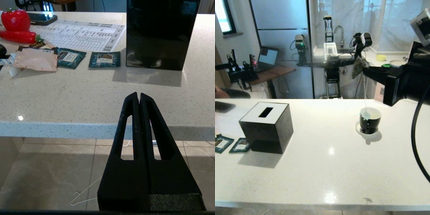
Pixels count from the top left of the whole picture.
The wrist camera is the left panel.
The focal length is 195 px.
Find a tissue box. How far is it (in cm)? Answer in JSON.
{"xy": [160, 33], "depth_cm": 40.4}
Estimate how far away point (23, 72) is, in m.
0.448
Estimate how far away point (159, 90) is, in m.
0.404
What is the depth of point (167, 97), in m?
0.387
